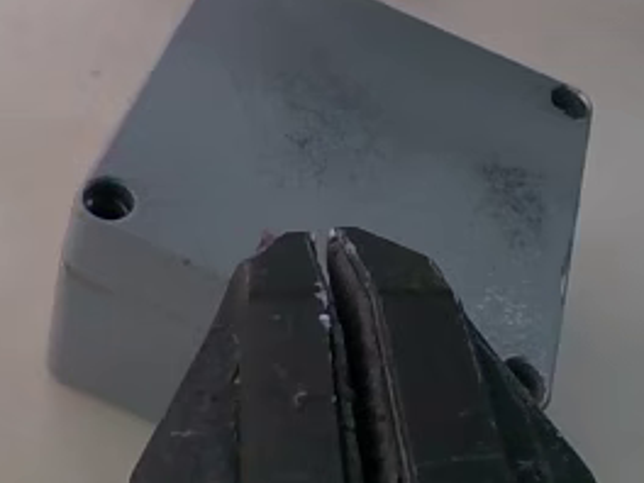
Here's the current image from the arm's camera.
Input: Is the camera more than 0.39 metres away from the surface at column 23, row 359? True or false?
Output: False
